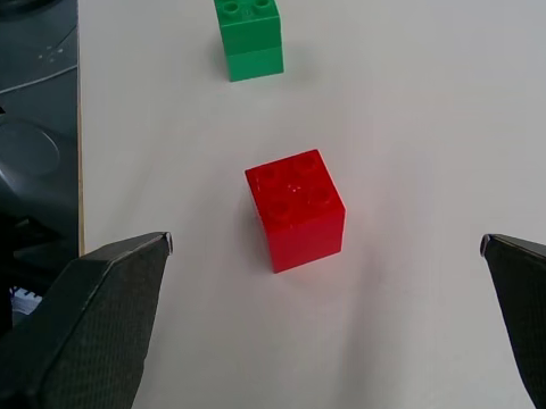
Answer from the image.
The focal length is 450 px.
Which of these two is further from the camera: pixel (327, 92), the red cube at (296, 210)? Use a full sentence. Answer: Of pixel (327, 92) and the red cube at (296, 210), the one sitting further away is pixel (327, 92).
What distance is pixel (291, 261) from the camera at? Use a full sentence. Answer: The depth of pixel (291, 261) is 18.6 centimeters.
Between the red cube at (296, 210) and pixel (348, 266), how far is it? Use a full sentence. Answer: The straight-line distance between pixel (348, 266) and the red cube at (296, 210) is 4.2 centimeters.
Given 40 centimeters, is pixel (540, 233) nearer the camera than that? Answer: yes
